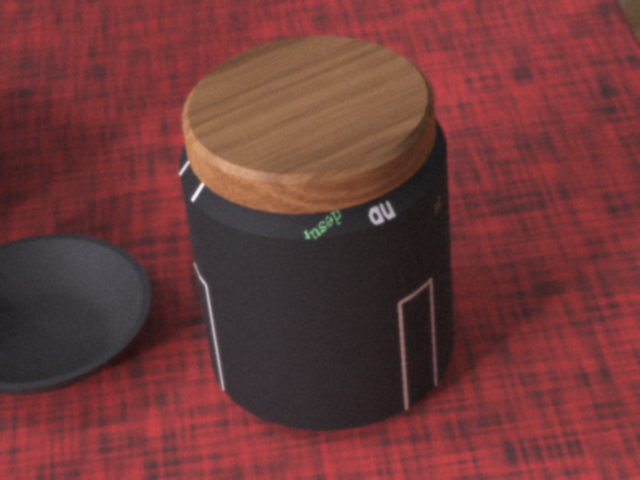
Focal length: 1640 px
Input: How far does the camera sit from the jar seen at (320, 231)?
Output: Looks like 486 mm.
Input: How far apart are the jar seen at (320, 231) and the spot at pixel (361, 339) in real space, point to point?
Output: Best guess: 46 mm.
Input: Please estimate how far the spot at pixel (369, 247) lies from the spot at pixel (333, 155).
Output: Around 31 mm, point to point.
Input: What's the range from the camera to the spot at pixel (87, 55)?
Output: Somewhere near 738 mm.
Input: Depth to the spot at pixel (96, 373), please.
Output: 560 mm.
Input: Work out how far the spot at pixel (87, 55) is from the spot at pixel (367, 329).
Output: Roughly 279 mm in a straight line.
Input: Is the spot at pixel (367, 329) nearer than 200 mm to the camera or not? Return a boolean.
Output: False
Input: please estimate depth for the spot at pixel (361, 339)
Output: Estimated at 514 mm.
